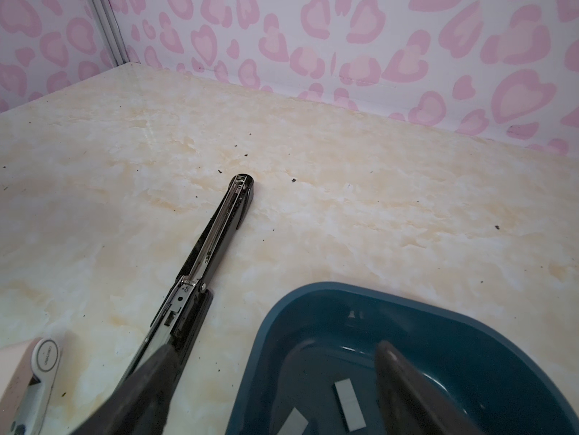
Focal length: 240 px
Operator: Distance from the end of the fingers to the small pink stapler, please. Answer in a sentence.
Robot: It measures 18.3 centimetres.
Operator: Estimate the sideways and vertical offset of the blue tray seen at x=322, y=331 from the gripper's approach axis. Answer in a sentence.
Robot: Move the gripper 4.0 centimetres to the right and 7.1 centimetres down.
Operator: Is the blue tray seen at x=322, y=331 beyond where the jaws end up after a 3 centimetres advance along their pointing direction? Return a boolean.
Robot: true
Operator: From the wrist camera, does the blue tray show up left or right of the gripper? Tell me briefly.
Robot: Right, no doubt.
